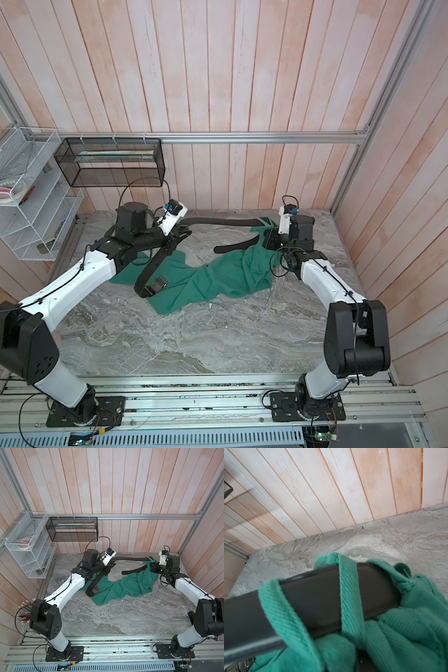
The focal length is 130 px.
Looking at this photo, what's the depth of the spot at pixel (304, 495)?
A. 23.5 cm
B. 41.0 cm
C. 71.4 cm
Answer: B
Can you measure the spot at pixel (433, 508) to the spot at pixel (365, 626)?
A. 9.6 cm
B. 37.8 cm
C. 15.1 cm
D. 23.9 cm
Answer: B
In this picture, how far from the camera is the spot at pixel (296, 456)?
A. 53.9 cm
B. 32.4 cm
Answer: B
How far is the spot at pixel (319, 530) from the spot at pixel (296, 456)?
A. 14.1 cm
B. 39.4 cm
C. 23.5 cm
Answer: C
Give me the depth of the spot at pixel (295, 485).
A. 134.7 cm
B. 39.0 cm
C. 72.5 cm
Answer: B
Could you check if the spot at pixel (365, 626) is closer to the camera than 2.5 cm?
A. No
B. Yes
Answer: A
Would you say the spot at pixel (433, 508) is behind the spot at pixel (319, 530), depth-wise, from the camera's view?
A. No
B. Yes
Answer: A
